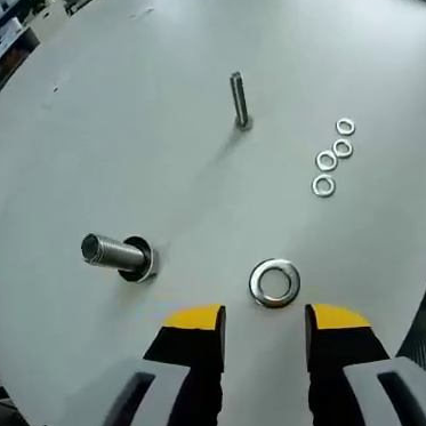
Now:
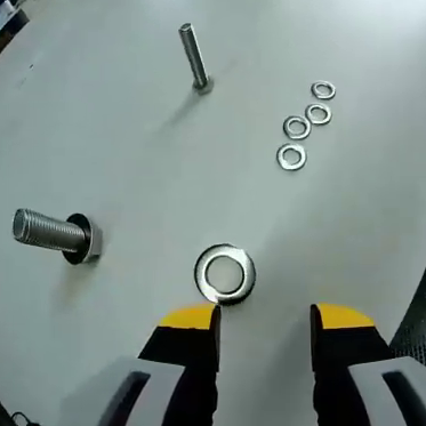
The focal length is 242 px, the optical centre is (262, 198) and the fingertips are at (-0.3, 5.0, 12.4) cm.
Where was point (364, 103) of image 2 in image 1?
[379, 136]
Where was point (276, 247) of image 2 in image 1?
[315, 259]
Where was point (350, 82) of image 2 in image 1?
[367, 117]
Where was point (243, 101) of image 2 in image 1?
[280, 137]
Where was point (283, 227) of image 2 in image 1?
[319, 244]
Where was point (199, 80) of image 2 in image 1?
[241, 118]
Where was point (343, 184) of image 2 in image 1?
[365, 207]
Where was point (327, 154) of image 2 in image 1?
[352, 183]
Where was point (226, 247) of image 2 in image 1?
[275, 260]
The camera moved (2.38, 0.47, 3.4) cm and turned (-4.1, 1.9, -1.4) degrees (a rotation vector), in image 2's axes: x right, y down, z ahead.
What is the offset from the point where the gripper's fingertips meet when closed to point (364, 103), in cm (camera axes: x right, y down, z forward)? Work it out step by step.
Same point in image 1: (379, 136)
Lens distortion: too large to triangulate
Estimated depth ≈ 17.1 cm
Right of the camera ≈ 8.2 cm
Down from the camera ≈ -7.7 cm
Offset = (right, down, depth) - fingertips = (8.2, -7.7, 17.1) - (-0.3, 5.0, 12.4) = (8.5, -12.7, 4.7) cm
Is that point where the fingertips would close? no
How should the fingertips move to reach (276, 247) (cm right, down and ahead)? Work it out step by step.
Same point in image 1: (315, 259)
Lens distortion: small
Without the rotation = (315, 259) rotated by (4.1, -1.9, 1.4) degrees = (305, 242)
Disparity in x = 305 - 276 = 29 px
Pixels from centre = 305 - 262 = 43 px
Depth = (focal length × move right - pixels from centre × move ahead) / disparity = (242 × 2.38 - 43 × 3.4) / 29 = (575.96 - 146.2) / 29 = 429.76 / 29 = 14.8 cm
Right of the camera = (x - centre x) × depth / focal length = (276 - 262) × 14.8 / 242 = 0.9 cm
Down from the camera = (y - centre y) × depth / focal length = (247 - 198) × 14.8 / 242 = 3.0 cm
Offset = (right, down, depth) - fingertips = (0.9, 3.0, 14.8) - (-0.3, 5.0, 12.4) = (1.2, -2.0, 2.4) cm
Is that point where the fingertips would close? no
